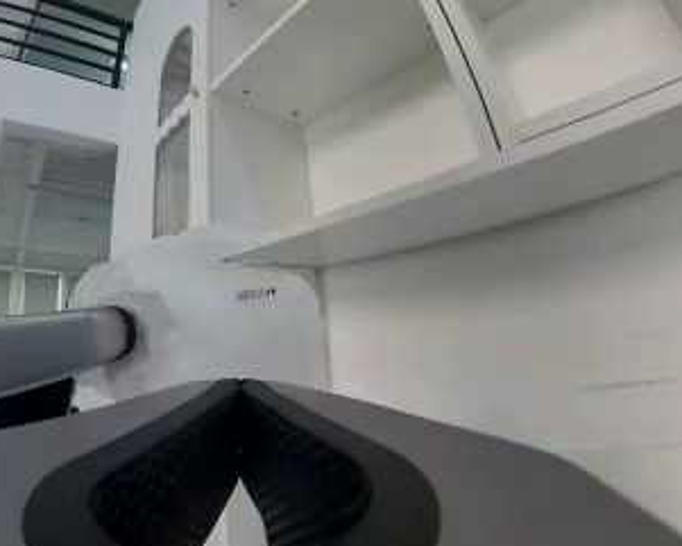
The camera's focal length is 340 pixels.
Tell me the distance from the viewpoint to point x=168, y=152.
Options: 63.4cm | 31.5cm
63.4cm
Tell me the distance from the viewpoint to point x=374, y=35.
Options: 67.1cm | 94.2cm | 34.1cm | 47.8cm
47.8cm
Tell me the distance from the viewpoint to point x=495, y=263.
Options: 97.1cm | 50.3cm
50.3cm
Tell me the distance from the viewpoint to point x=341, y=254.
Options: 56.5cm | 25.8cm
56.5cm
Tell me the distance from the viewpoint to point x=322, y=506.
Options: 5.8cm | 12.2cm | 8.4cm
8.4cm
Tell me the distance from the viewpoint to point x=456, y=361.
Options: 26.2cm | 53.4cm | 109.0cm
53.4cm
